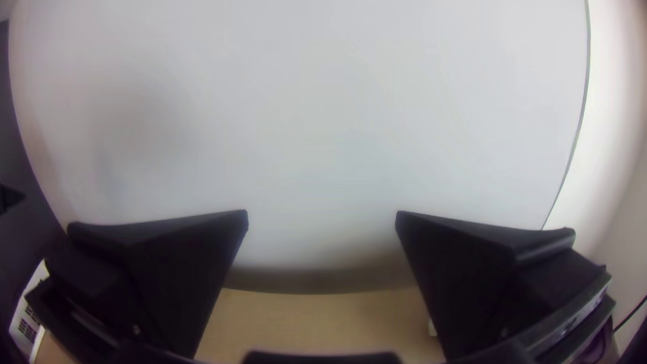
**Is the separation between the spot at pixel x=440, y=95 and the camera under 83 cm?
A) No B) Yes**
B

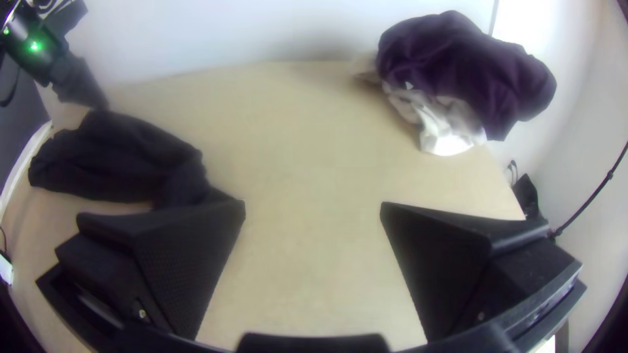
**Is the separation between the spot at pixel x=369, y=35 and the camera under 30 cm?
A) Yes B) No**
B

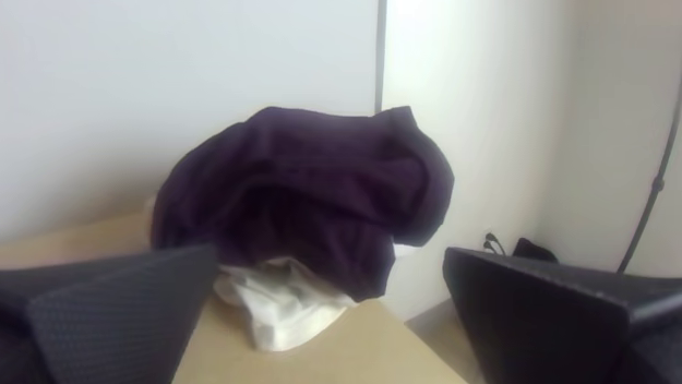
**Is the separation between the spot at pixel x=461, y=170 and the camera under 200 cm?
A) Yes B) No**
A

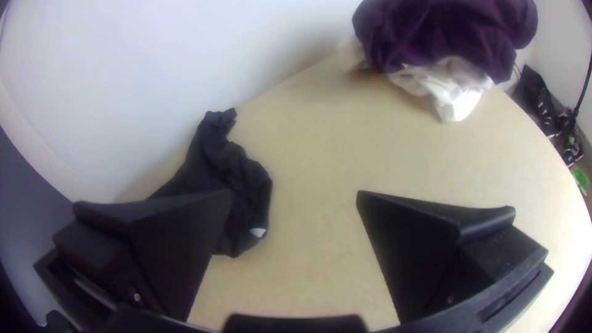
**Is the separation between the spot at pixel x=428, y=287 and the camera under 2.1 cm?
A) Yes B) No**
B

